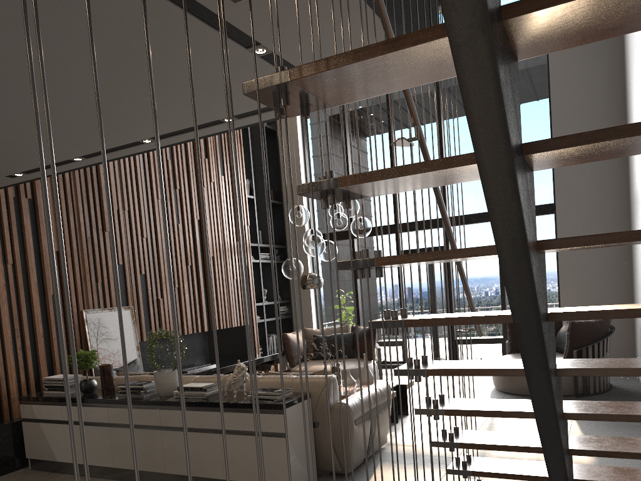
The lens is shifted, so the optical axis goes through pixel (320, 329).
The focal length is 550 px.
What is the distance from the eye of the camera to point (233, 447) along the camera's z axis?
402 centimetres

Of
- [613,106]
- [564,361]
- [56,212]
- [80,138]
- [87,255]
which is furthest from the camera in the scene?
[613,106]

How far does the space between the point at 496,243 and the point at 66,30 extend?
2.10 meters

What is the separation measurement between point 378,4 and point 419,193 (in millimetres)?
7748

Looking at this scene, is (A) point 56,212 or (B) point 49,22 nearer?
(A) point 56,212

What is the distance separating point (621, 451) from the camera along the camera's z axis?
2.36 meters

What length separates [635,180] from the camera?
639cm

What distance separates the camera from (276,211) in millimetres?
10370

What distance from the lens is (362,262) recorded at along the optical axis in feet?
5.89

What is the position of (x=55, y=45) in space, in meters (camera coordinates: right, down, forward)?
(-1.19, -1.28, 2.46)

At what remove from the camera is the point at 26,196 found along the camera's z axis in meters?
5.53

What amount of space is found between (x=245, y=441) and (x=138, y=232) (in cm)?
389

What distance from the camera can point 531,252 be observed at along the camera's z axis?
55.7 inches

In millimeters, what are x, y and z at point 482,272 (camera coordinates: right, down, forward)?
(2689, -943, 9071)

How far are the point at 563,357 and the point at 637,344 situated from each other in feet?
5.04

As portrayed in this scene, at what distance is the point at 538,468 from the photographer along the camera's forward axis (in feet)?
9.43

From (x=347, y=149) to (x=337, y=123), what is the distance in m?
0.59

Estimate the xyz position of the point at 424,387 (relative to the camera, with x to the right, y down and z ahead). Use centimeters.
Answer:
(145, 81, 764)

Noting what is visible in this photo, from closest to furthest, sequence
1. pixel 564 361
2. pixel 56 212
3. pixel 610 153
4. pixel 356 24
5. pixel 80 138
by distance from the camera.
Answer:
pixel 56 212 → pixel 610 153 → pixel 564 361 → pixel 356 24 → pixel 80 138

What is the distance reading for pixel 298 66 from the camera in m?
1.30

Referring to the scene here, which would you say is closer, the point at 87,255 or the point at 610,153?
the point at 610,153

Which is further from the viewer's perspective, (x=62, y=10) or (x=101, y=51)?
(x=101, y=51)

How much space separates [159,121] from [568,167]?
6.60 m
